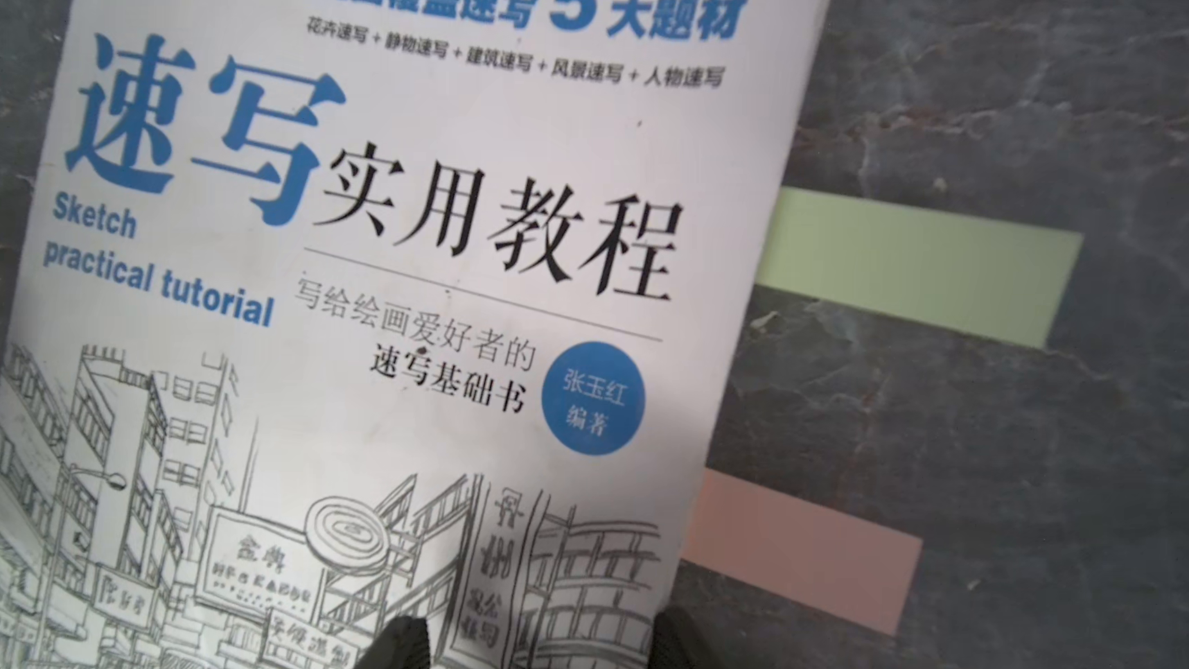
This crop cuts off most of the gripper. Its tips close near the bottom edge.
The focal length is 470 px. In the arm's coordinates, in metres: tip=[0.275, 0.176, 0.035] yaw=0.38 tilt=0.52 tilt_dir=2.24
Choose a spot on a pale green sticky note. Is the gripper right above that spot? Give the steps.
Pale green sticky note: at (974, 276)
Where the gripper would land: (550, 620)
Gap right in the image ~ 0.096 m
Gap up in the image ~ 0.076 m
Image right, in the arm's axes = (cos(yaw), sin(yaw)) = (cos(0.38), sin(0.38)) = (0.929, 0.371)
Image up, in the arm's axes = (-sin(yaw), cos(yaw)) = (-0.371, 0.929)
Move = gap right * image right + gap up * image up = 0.096 * (0.929, 0.371) + 0.076 * (-0.371, 0.929) = (0.061, 0.106) m
Target = tip + move = (0.275, 0.176) + (0.061, 0.106) = (0.336, 0.282) m
Length of the move = sqrt(0.061**2 + 0.106**2) = 0.122 m
Lined up (within 0.02 m)? 0.122 >= 0.02, so no
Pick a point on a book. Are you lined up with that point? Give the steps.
Book: at (402, 213)
Where the gripper would land: (550, 620)
Gap right in the image ~ -0.035 m
Gap up in the image ~ 0.089 m
Image right, in the arm's axes = (cos(yaw), sin(yaw)) = (cos(0.38), sin(0.38)) = (0.929, 0.371)
Image up, in the arm's axes = (-sin(yaw), cos(yaw)) = (-0.371, 0.929)
Move = gap right * image right + gap up * image up = -0.035 * (0.929, 0.371) + 0.089 * (-0.371, 0.929) = (-0.066, 0.070) m
Target = tip + move = (0.275, 0.176) + (-0.066, 0.070) = (0.209, 0.246) m
Length of the move = sqrt((-0.066)**2 + 0.070**2) = 0.096 m
Lined up (within 0.02 m)? 0.096 >= 0.02, so no
